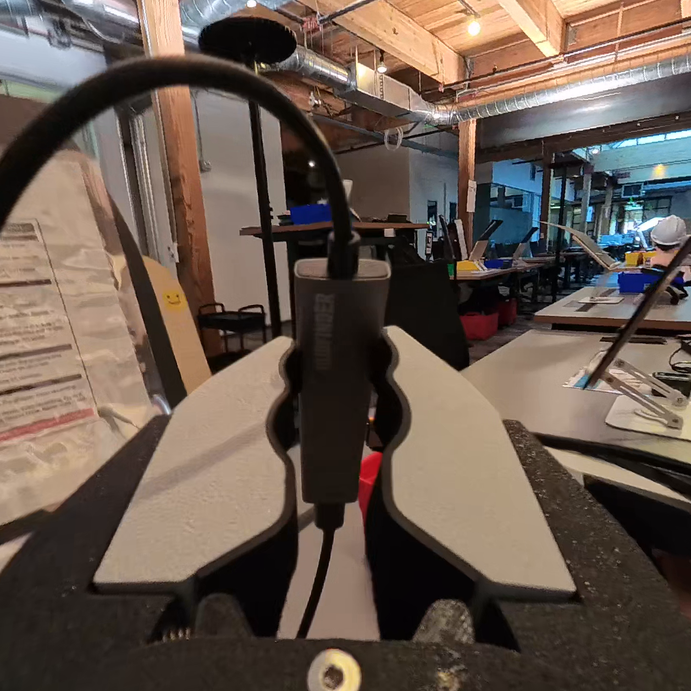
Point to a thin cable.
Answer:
[319, 577]

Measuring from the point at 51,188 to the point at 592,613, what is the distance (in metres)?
0.469

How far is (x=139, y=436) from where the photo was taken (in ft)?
0.283

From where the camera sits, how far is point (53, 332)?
364 millimetres

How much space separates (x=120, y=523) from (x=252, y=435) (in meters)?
0.028

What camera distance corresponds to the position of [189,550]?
0.212 feet

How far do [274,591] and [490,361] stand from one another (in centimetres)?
144.5

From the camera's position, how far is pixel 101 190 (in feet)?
1.366

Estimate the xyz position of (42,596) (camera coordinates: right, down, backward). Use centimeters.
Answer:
(-4.1, 3.4, -5.8)

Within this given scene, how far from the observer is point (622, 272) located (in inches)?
96.22

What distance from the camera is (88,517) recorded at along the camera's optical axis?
0.069 metres

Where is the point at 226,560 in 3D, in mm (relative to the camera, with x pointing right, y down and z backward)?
(-18, 32, -63)

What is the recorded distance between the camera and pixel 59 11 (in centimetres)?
302.8

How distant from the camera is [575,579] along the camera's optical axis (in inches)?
2.46

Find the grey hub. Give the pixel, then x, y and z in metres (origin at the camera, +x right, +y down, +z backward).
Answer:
(337, 388), at (-0.002, 0.012, -0.121)
